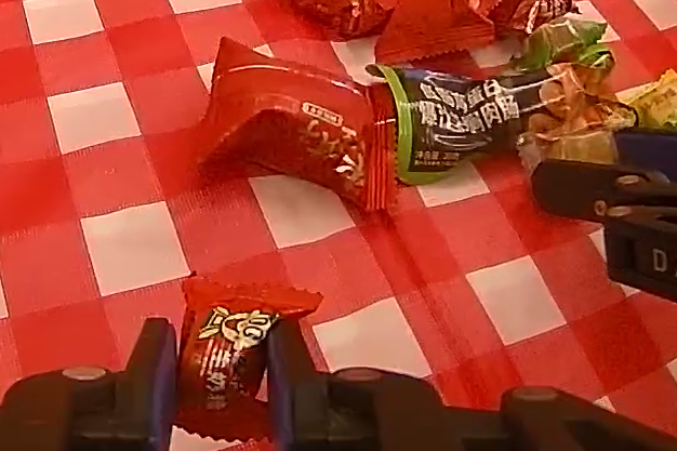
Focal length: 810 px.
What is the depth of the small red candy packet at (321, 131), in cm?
26.7
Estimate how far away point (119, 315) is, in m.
0.23
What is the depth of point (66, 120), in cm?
28.0
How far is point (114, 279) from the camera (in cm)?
24.2
